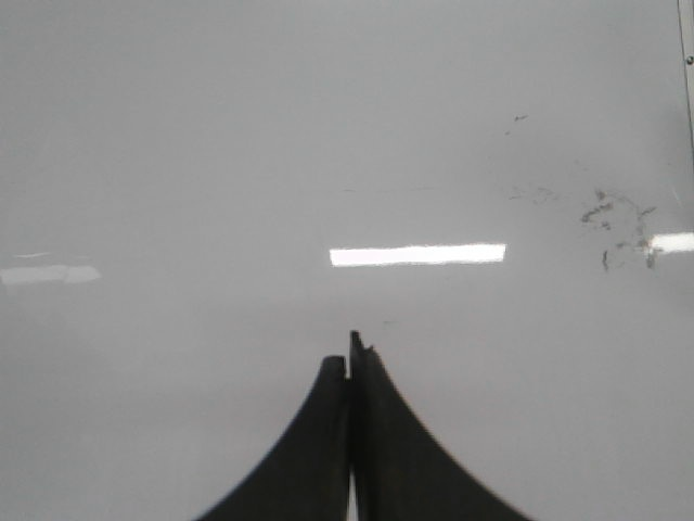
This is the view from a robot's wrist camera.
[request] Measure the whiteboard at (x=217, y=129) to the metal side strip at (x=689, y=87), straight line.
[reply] 0.351 meters
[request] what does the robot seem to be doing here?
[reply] maybe cleaning a smudged board
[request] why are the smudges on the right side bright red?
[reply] they're not red, the smudges on the right are dark grey.
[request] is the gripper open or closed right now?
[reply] it looks closed, with the two dark fingers together.
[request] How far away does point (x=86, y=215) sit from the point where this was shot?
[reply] 0.409 meters
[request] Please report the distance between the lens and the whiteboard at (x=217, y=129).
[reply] 0.410 meters
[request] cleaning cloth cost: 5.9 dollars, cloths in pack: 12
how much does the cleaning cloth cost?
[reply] the cleaning cloth costs 5.9 dollars.
